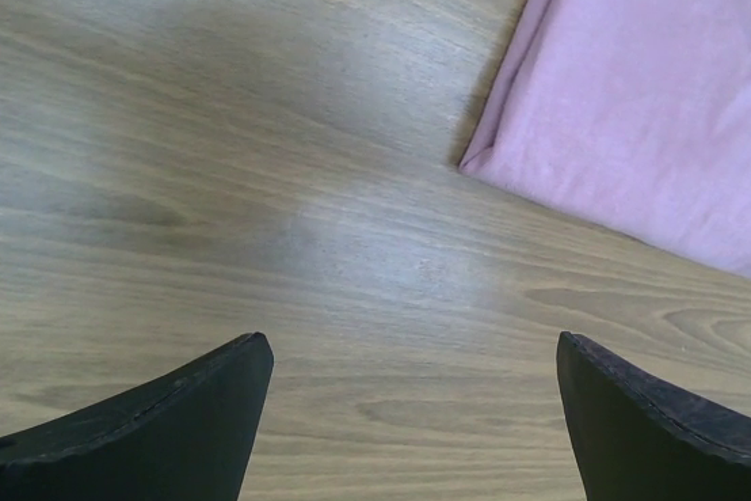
How far in front of the end effector tip, along its axis, is the pink cloth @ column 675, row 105 (centimeters)? Round it. Return JSON.
Answer:
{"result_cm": 11}
Which direction and how far sideways to align the fingertips with the pink cloth (centimeters)? Round it. Return JSON. Positive means right.
Answer:
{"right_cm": 11}
